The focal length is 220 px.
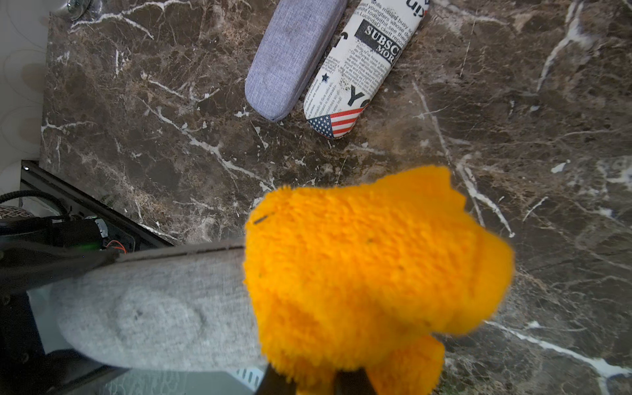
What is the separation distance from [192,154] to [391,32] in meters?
0.303

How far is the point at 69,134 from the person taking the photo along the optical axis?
446 mm

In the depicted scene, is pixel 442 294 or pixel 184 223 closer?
pixel 442 294

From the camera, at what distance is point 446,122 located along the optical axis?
226mm

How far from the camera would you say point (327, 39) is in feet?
0.809

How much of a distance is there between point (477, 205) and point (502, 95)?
10.0 centimetres

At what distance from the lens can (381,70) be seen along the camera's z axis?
0.217 meters

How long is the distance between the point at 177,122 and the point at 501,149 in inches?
16.60

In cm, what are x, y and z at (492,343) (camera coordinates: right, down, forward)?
(18.1, 14.0, 22.5)

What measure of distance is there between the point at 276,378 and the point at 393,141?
0.759 ft

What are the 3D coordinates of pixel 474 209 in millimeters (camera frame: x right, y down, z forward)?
(161, 12, 223)

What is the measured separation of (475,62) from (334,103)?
0.140m

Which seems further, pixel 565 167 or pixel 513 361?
pixel 513 361

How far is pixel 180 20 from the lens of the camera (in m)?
0.332

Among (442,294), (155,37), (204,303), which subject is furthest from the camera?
(155,37)

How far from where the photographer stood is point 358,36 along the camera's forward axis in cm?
21.3

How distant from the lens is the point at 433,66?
22.7 centimetres

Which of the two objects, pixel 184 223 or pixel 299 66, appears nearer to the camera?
pixel 299 66

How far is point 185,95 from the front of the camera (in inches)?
13.30

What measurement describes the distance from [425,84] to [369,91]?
0.061 meters

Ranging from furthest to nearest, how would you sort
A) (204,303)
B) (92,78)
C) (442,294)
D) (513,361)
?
(92,78) → (513,361) → (204,303) → (442,294)

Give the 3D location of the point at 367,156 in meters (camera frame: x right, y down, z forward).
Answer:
(0.060, -0.042, 0.254)

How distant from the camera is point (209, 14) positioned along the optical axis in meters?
0.315
